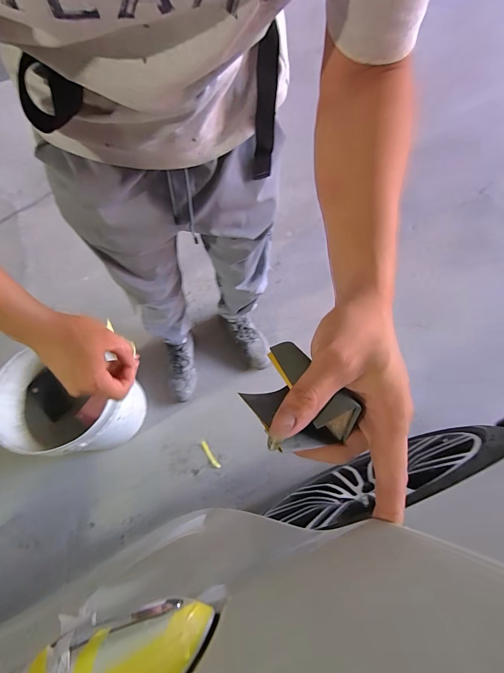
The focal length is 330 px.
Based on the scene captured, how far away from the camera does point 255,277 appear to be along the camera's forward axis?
0.833 meters

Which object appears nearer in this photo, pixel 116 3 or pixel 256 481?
pixel 116 3

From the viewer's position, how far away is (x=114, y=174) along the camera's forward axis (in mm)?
476

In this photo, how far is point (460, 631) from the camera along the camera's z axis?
1.173ft

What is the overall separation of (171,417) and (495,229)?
4.836 ft

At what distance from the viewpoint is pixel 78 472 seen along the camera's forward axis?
1.083 metres

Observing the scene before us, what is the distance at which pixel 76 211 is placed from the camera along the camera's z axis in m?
0.516

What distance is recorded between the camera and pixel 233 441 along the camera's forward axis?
109.9cm

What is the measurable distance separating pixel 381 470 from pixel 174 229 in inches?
18.88

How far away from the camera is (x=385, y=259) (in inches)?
9.88

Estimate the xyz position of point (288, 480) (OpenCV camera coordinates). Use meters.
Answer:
(0.115, 0.456, 1.051)

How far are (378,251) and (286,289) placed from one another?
101.2cm

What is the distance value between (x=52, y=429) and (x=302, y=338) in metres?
0.815

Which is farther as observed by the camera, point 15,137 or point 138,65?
point 15,137

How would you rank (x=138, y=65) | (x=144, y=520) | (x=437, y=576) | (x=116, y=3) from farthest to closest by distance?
(x=144, y=520)
(x=437, y=576)
(x=138, y=65)
(x=116, y=3)

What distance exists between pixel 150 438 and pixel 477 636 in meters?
0.956

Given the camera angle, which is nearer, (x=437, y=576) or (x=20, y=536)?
(x=437, y=576)

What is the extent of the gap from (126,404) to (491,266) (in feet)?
4.843

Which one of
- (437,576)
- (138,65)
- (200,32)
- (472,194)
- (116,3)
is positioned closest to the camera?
(116,3)

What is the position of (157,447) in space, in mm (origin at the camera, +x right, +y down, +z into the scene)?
(-316, 368, 1094)

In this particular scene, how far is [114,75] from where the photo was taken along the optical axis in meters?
0.288

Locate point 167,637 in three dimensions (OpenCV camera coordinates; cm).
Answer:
(-4.8, 16.8, 18.4)

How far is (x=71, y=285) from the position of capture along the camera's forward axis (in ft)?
4.259
